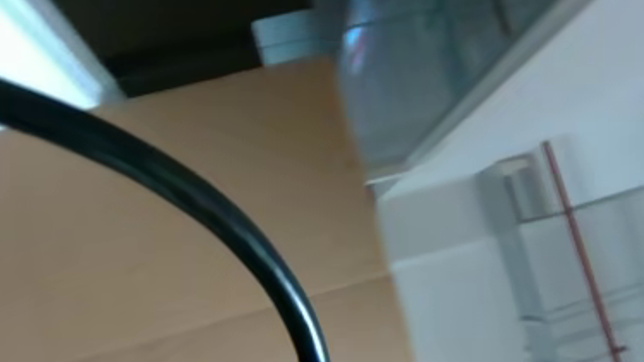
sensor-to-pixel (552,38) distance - 1.29 metres
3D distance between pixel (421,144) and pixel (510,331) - 1.56 metres
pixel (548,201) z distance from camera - 3.02 metres
